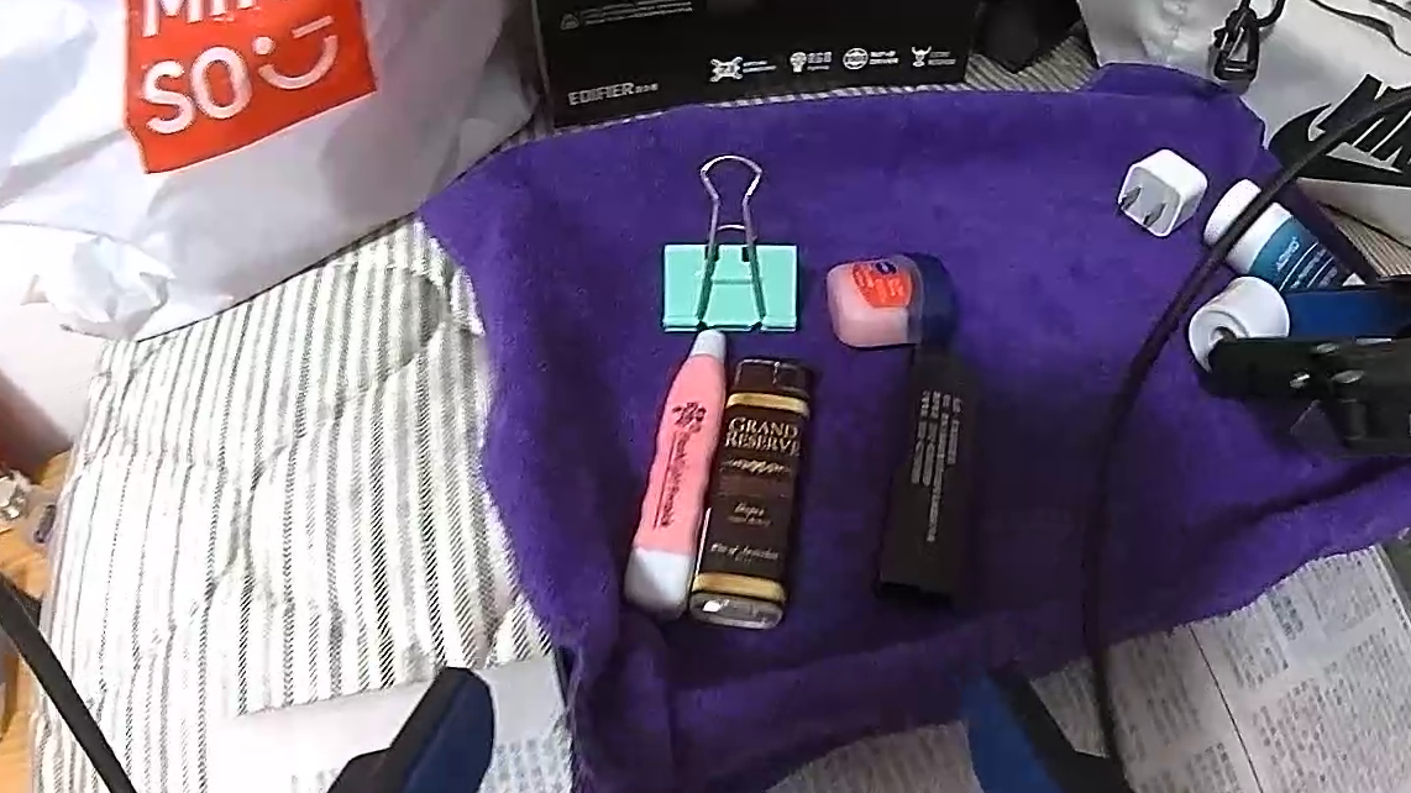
(1) If the gripper ignored the item closer to the image's bottom edge, which of the green binder clip or the pink tube would it pick?
Solution: The green binder clip.
(2) Reading the photo as a north-up map, which of the green binder clip or the pink tube would you reach first when walking in from its southern edge?
Solution: The pink tube.
